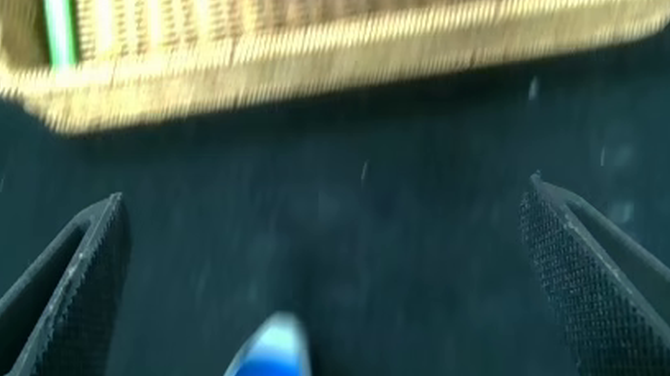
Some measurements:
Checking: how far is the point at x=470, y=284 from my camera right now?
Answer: approximately 12.4 inches
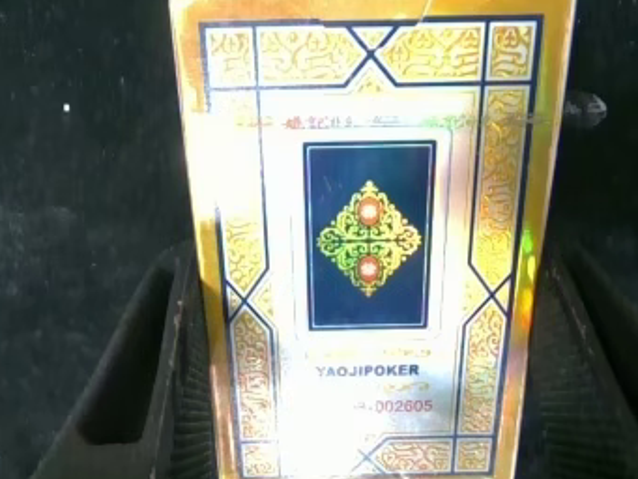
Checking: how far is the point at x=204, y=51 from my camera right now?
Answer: approximately 3.8 inches
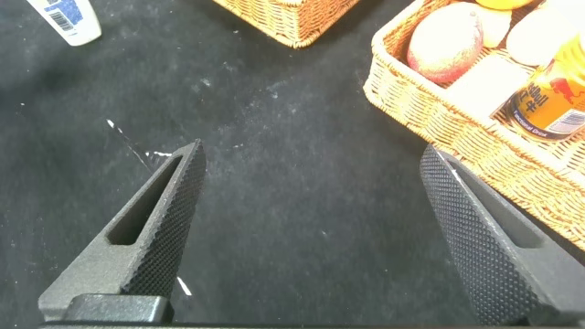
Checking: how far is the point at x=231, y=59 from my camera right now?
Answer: approximately 15.0 inches
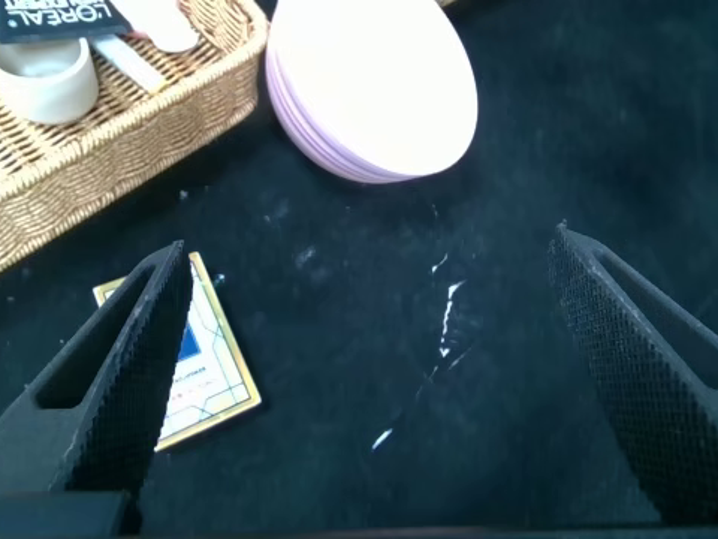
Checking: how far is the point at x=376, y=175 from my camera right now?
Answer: approximately 11.2 inches
